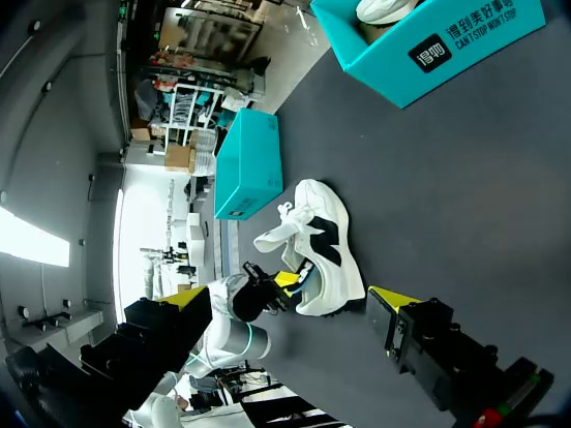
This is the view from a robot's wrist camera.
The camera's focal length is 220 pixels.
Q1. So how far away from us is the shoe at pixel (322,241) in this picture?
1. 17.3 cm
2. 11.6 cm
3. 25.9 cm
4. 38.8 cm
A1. 4. 38.8 cm

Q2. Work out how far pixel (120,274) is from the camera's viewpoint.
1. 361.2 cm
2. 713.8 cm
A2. 1. 361.2 cm

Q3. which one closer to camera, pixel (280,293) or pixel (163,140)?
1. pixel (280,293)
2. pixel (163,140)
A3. 1. pixel (280,293)

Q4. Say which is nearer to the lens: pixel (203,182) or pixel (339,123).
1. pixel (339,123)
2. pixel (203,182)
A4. 1. pixel (339,123)

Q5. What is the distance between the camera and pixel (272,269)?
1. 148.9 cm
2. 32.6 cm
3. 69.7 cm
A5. 3. 69.7 cm

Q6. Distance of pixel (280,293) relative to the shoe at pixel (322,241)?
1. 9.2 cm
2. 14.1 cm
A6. 2. 14.1 cm

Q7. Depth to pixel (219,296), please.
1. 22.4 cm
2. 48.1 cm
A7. 2. 48.1 cm

